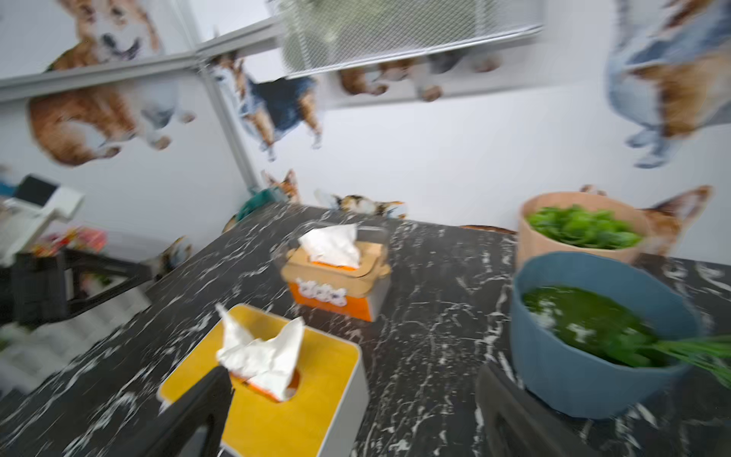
- the box at column 346, row 291 left or right of hand: Left.
- TCP approach distance the tissue paper at column 262, row 362: 0.130m.
- EE-frame vertical error the blue pot at column 590, row 387: 0.135m down.
- the blue pot at column 590, row 387 distance along gripper axis: 0.088m.
